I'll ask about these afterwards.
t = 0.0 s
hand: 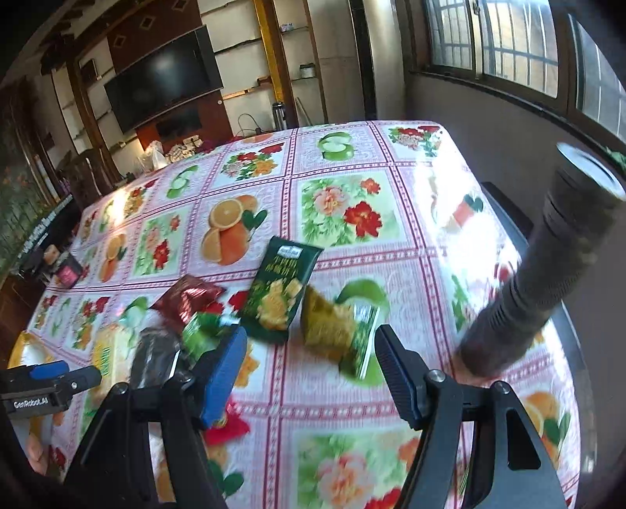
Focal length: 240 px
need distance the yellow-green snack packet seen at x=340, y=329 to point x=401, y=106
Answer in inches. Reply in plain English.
The distance from the yellow-green snack packet seen at x=340, y=329 to point x=401, y=106 is 75.5 in.
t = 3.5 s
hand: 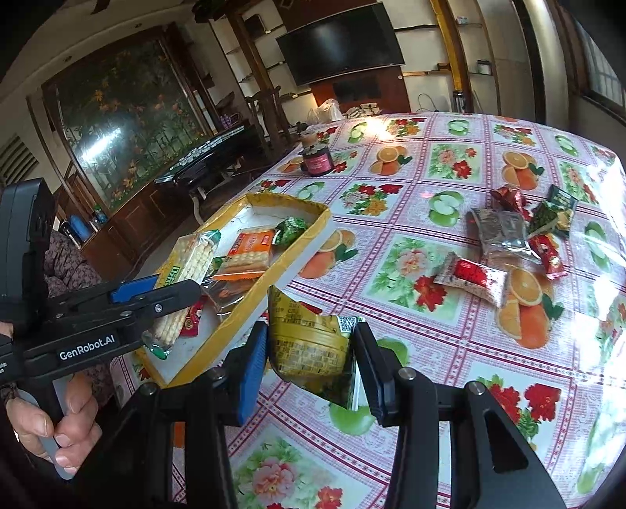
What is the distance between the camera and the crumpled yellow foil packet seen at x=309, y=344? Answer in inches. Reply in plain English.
The distance between the lens and the crumpled yellow foil packet seen at x=309, y=344 is 4.0 in.
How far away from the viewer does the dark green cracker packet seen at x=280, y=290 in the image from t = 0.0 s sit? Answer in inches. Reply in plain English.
Measured from the camera, the dark green cracker packet seen at x=280, y=290 in the image from t = 0.0 s is 7.6 in away.
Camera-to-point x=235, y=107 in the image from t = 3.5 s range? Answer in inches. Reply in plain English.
Seen from the camera, point x=235, y=107 in the image from t = 3.5 s lies at a depth of 111.4 in.
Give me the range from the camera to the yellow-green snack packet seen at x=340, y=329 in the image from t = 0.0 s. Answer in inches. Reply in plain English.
From where the picture was taken, the yellow-green snack packet seen at x=340, y=329 in the image from t = 0.0 s is about 5.9 in away.
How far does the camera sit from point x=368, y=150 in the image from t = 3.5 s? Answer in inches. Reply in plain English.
The range from the camera to point x=368, y=150 in the image from t = 3.5 s is 17.6 in.
